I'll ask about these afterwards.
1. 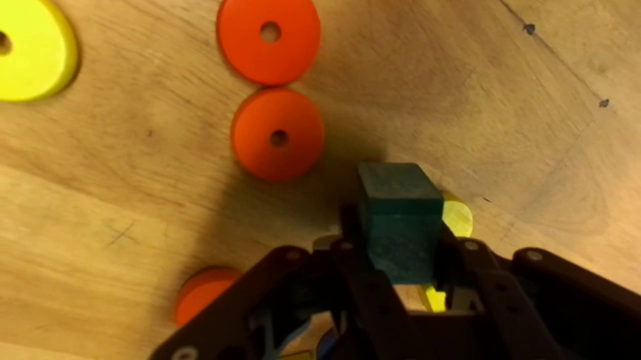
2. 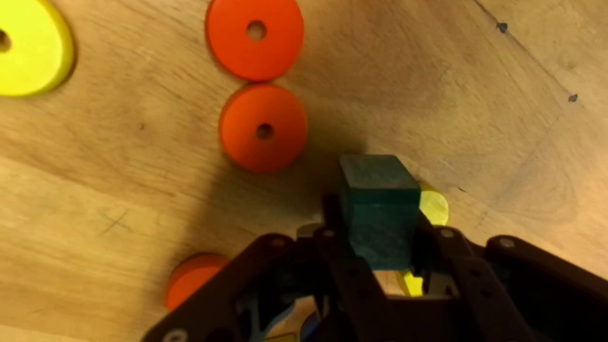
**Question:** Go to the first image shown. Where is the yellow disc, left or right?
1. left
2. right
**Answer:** 1.

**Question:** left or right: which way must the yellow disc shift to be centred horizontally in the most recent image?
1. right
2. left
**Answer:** 1.

